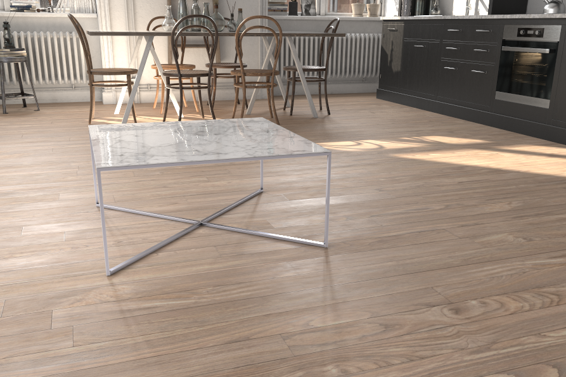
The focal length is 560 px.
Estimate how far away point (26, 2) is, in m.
5.907
